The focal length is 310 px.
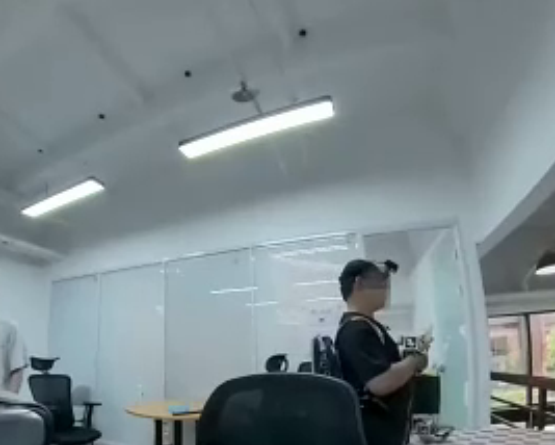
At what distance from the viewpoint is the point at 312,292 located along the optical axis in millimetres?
3268

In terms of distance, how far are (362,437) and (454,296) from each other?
313.8cm

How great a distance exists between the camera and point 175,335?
337.7 cm

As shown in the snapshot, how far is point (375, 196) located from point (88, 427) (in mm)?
3956

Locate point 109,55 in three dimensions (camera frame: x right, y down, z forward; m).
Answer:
(-1.439, -1.668, 2.657)

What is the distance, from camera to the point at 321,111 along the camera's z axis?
2.466 meters

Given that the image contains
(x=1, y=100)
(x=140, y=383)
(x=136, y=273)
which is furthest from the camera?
(x=136, y=273)

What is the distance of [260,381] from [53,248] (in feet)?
17.363

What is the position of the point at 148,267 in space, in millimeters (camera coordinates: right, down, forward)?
(-1643, 535, 3822)

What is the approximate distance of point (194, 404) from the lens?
270.2 centimetres

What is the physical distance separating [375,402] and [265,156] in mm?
3197

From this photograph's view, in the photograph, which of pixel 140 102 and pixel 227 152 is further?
pixel 227 152

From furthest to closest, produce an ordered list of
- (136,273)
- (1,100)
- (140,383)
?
1. (136,273)
2. (140,383)
3. (1,100)

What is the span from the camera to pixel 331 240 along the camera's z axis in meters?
3.438

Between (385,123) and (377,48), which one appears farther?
(385,123)

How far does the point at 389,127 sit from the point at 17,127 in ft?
13.779

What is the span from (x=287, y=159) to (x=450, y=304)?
7.608ft

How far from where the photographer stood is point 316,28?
2826mm

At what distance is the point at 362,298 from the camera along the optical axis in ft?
5.071

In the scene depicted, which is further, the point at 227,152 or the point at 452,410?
the point at 227,152

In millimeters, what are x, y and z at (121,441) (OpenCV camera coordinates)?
(-1827, 2712, 2941)

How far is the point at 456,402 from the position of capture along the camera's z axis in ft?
9.567

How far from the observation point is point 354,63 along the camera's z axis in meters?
3.052
